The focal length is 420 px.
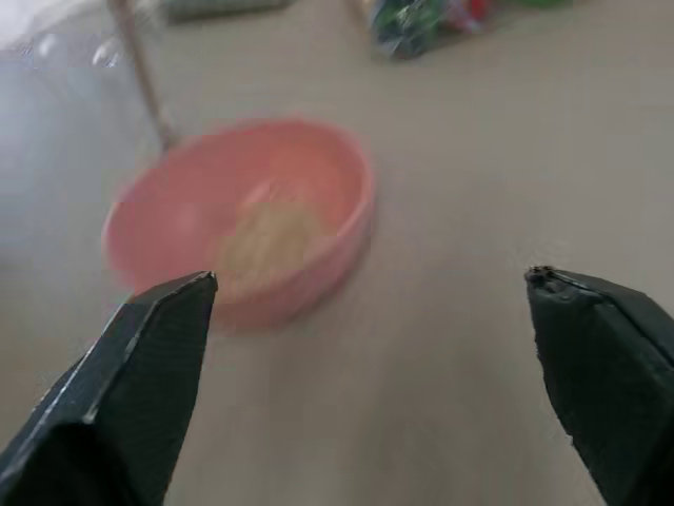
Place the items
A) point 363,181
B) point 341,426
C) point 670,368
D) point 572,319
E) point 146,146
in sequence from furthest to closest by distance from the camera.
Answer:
point 146,146 > point 363,181 > point 341,426 > point 572,319 > point 670,368

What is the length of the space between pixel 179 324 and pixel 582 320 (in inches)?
2.95

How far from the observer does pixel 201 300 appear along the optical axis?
0.091m

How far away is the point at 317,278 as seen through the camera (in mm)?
184

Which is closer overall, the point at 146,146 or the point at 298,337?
the point at 298,337

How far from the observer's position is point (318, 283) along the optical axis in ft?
0.614

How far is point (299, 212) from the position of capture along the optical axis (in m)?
0.244

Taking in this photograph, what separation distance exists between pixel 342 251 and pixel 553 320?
10.7 centimetres

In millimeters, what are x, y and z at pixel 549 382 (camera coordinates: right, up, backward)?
(47, -28, -89)

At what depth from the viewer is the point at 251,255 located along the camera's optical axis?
0.235m

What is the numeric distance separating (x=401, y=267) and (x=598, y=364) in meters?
0.141

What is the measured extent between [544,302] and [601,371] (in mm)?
22

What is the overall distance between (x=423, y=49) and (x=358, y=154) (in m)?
0.226

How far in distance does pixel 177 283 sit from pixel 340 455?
0.293 feet

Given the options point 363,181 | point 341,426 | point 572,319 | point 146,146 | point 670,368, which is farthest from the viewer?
point 146,146

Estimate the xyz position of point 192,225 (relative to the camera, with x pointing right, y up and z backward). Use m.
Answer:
(-0.084, 0.016, -0.248)

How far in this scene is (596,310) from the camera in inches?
2.82

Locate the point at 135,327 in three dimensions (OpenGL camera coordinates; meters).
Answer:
(-0.032, -0.012, -0.067)

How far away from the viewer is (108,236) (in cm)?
20.4

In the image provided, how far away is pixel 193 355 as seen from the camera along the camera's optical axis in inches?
3.31

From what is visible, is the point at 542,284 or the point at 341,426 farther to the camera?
the point at 341,426

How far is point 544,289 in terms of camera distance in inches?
3.62

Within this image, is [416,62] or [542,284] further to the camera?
[416,62]
